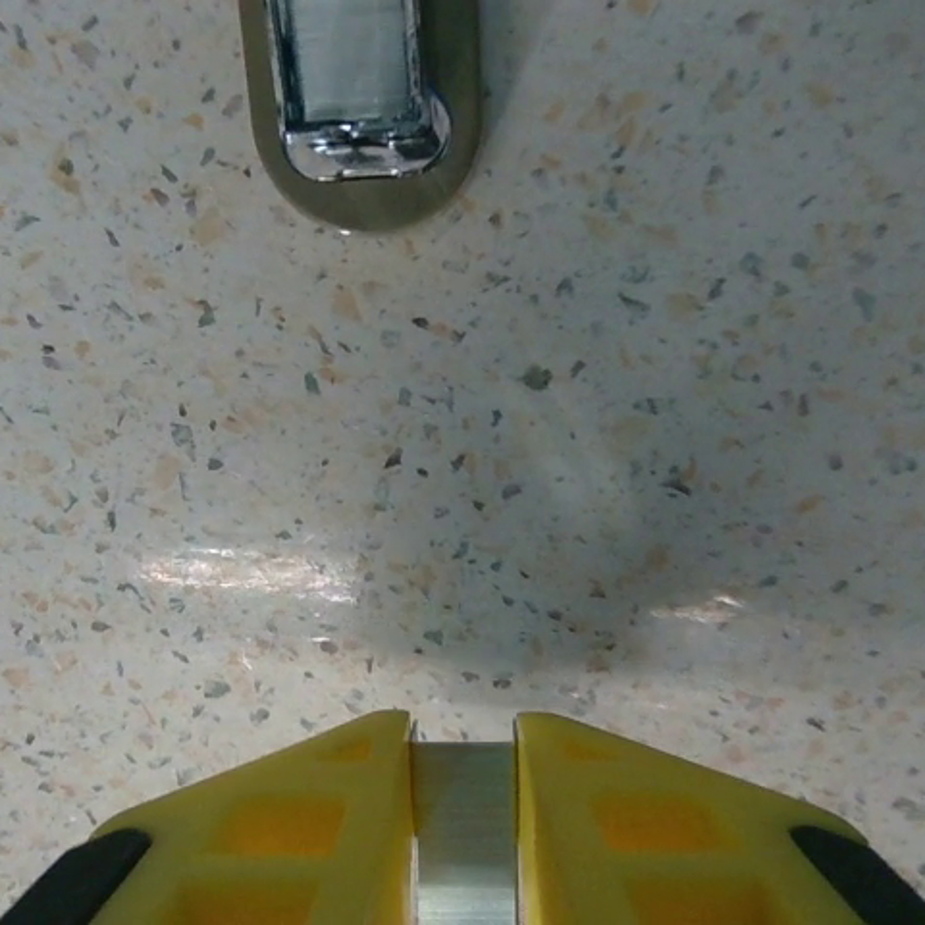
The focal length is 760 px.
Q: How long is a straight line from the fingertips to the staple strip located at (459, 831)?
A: 0.4 inches
